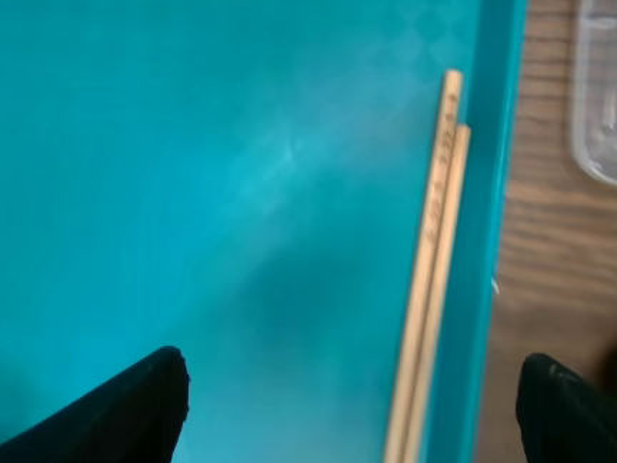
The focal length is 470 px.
Prompt: tool tip to the teal tray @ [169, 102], in tool frame
[1] 80 millimetres to the right, 26 millimetres up, 130 millimetres forward
[2] 80 millimetres to the left, 26 millimetres up, 130 millimetres forward
[3] 80 millimetres to the right, 26 millimetres down, 130 millimetres forward
[4] 80 millimetres to the left, 26 millimetres down, 130 millimetres forward
Response: 2

